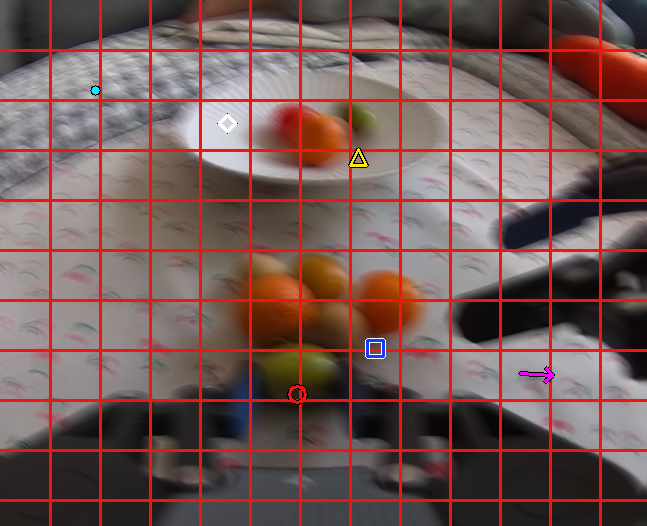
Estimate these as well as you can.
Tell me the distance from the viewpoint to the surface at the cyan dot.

307 mm

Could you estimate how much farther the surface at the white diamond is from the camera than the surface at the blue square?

109 mm

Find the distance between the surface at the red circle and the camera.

136 mm

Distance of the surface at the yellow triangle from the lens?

282 mm

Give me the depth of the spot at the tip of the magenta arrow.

168 mm

